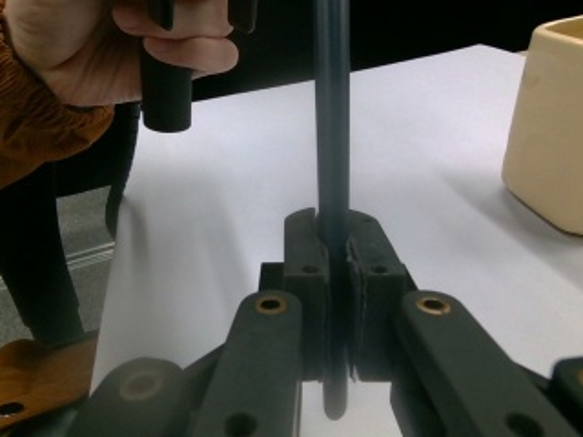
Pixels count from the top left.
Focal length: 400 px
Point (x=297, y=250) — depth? Somewhere near 86 millimeters.
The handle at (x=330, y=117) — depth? Somewhere near 80 millimeters.
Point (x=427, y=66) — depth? Somewhere near 527 millimeters.
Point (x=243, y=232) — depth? Somewhere near 287 millimeters.
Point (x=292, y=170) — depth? Somewhere near 349 millimeters.
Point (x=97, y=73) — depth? Somewhere near 195 millimeters.
